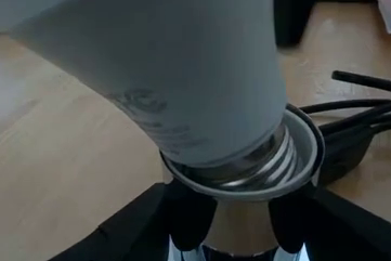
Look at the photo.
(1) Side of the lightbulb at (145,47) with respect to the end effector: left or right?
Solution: left
